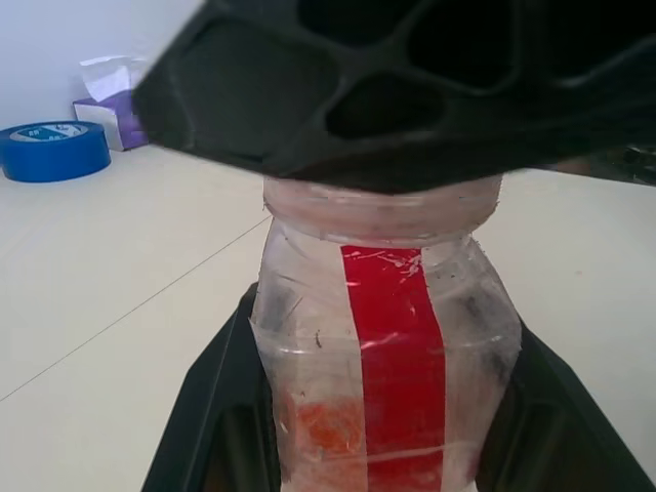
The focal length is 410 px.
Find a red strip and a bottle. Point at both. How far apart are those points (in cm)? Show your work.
Red strip: at (402, 345), depth ≈ 5.6 cm
Bottle: at (387, 328), depth ≈ 5.7 cm
Difference in the image plane ≈ 0.3 cm
Depth difference = 5.7 - 5.6 = 0.1 cm
Straight-line distance = √(difference in the image plane² + depth difference²) = √(0.3² + 0.1²) = 0.3 cm
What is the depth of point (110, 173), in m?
0.50
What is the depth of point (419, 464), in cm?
6.3
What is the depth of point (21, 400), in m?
0.21
